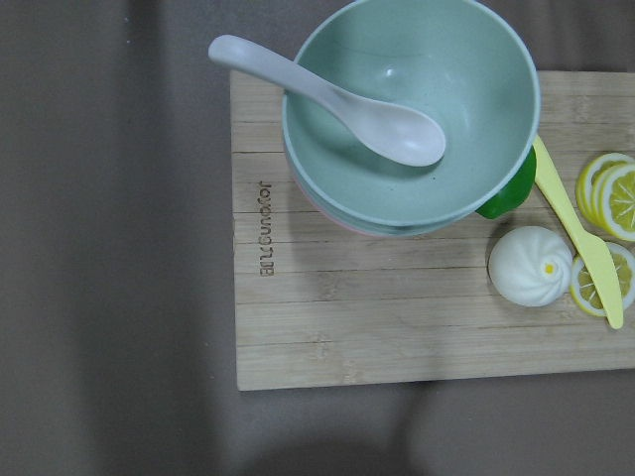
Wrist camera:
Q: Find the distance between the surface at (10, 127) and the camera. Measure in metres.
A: approximately 0.337 metres
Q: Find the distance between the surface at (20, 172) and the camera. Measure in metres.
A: approximately 0.336 metres
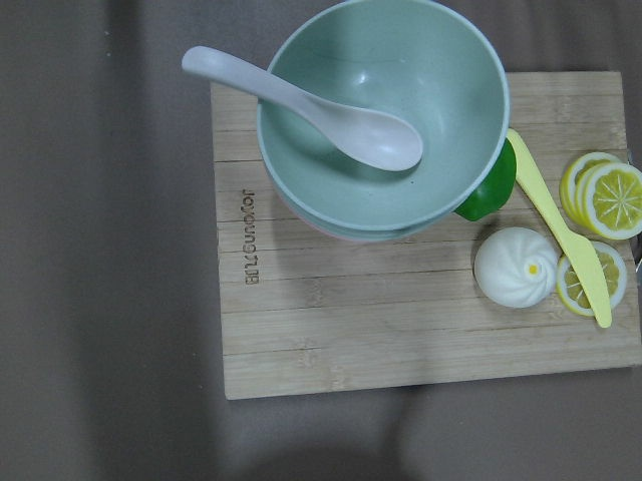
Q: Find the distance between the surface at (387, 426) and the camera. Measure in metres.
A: approximately 0.358 metres
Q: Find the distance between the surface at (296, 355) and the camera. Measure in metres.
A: approximately 0.348 metres
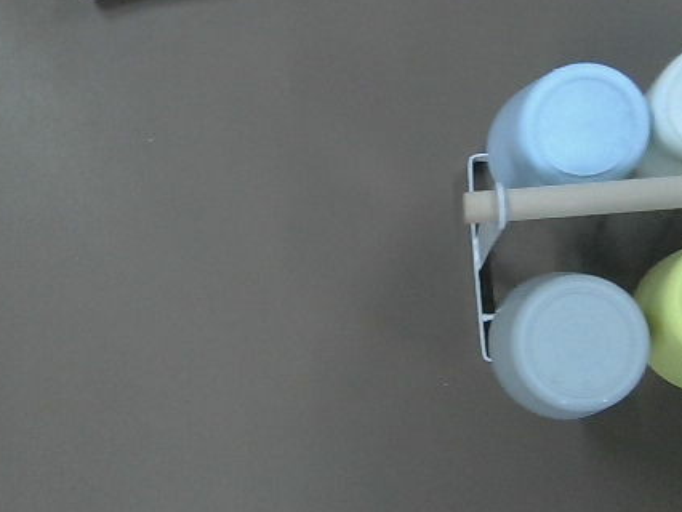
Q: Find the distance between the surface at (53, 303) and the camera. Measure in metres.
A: approximately 0.509 metres
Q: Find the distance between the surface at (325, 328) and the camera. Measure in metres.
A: approximately 0.481 metres
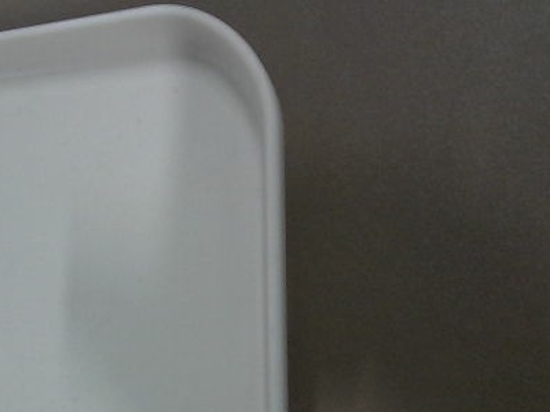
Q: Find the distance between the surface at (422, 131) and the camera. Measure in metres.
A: approximately 0.191 metres
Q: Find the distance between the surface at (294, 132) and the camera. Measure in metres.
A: approximately 0.201 metres
